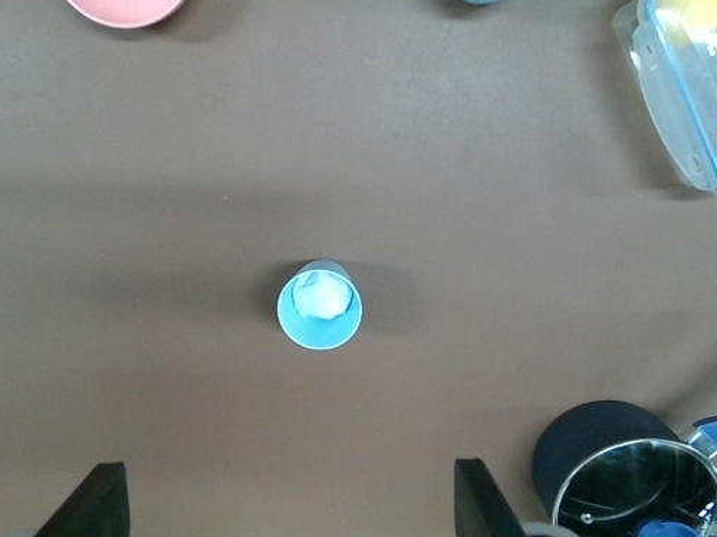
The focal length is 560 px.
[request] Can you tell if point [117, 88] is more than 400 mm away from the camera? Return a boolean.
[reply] true
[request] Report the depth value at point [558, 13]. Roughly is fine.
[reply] 519 mm
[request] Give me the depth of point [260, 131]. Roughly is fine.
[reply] 539 mm
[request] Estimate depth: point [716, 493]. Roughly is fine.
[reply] 566 mm
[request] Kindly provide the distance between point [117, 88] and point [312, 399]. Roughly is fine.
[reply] 380 mm
